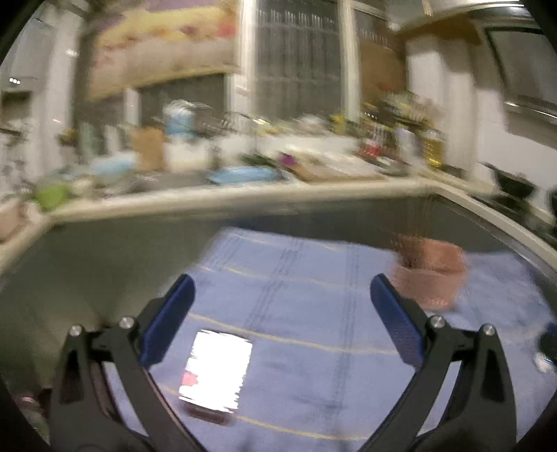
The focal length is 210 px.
[request] Estimate the camera's range to the spot at <300, 55>.
[reply] 1157 mm
[request] How far is the spot at <202, 291> beyond the spot at <303, 340> as seen from the camera?
[reply] 92 mm
[request] Which of these two is further from the camera: the spot at <136, 89>, the spot at <179, 235>?
[reply] The spot at <136, 89>
[request] The spot at <303, 340> from the spot at <245, 172>, distance?
[reply] 760 mm
[request] From this vantage point, how far off is the spot at <361, 43>?
[reply] 1049 mm
[request] Tell me the distance from the viewpoint to the spot at <245, 172>.
[reply] 926 mm
